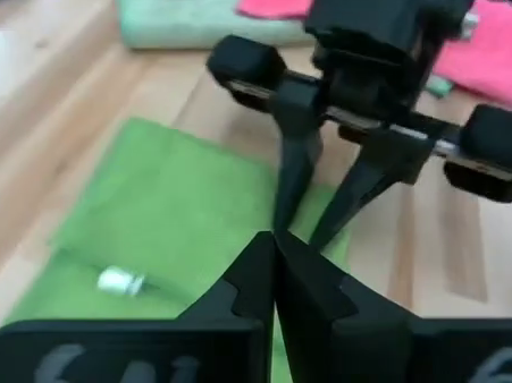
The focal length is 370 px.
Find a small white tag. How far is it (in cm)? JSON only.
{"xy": [120, 281], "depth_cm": 20.0}
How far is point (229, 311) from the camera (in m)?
0.060
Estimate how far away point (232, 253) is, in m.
0.216
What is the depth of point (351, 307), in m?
0.061
